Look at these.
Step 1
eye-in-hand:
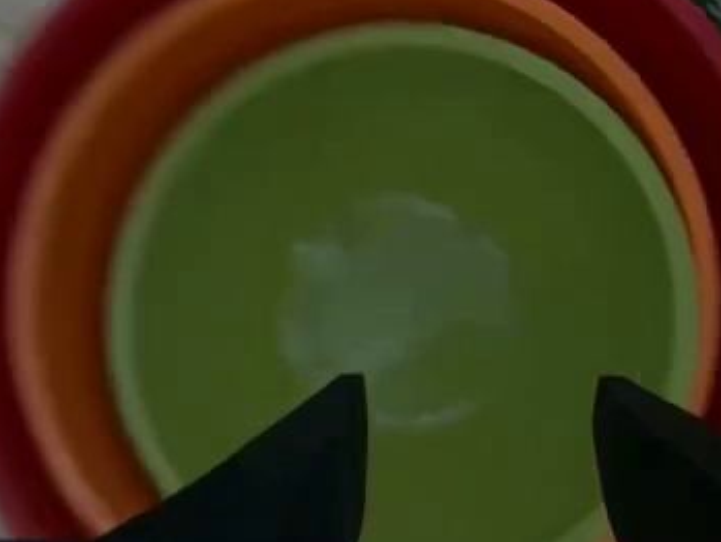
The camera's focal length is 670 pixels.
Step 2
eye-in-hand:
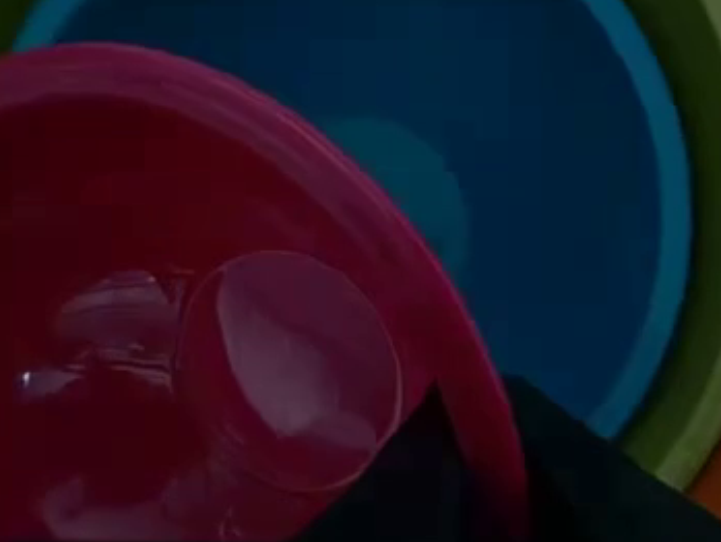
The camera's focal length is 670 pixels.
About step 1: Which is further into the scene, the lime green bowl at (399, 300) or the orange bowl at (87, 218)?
the lime green bowl

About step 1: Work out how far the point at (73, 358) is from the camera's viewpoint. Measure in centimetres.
about 22.1 cm

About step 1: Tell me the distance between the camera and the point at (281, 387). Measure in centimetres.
about 26.3 cm

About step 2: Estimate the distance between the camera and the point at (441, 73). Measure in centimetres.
about 16.4 cm

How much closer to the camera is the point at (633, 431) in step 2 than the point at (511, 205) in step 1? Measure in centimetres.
10.9 cm

